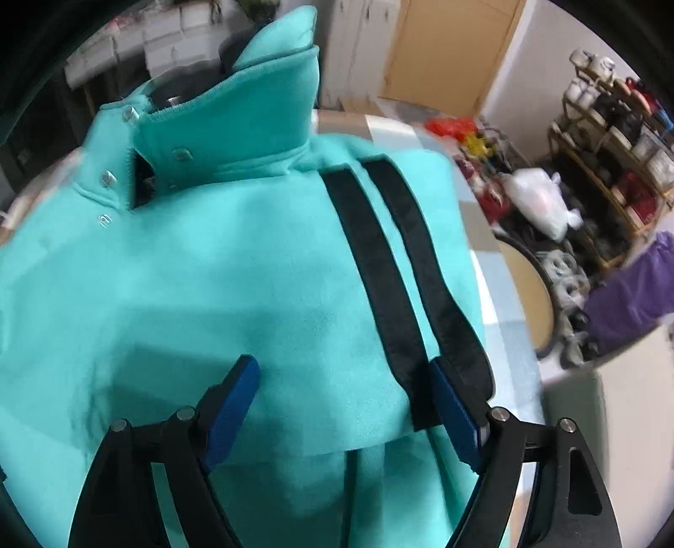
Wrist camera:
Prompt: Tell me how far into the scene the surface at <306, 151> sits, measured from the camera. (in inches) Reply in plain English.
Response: The camera is separated from the surface at <306, 151> by 6.5 in.

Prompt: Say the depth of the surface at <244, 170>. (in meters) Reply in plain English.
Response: The estimated depth of the surface at <244, 170> from the camera is 0.151 m.

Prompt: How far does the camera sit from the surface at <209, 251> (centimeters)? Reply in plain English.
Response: The distance from the camera to the surface at <209, 251> is 12.7 cm.

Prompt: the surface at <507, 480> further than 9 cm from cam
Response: no

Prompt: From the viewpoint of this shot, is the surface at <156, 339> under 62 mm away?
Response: no

